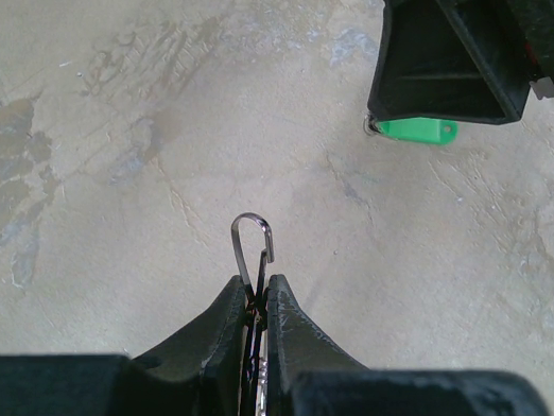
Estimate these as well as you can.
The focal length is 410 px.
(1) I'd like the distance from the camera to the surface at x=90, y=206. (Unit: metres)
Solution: 0.239
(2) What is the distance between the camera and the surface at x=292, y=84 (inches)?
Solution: 10.2
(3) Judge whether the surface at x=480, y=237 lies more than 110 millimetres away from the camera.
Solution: yes
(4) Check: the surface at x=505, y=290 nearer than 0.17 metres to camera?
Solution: no
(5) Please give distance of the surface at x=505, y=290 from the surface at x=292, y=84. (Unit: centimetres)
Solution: 17.4
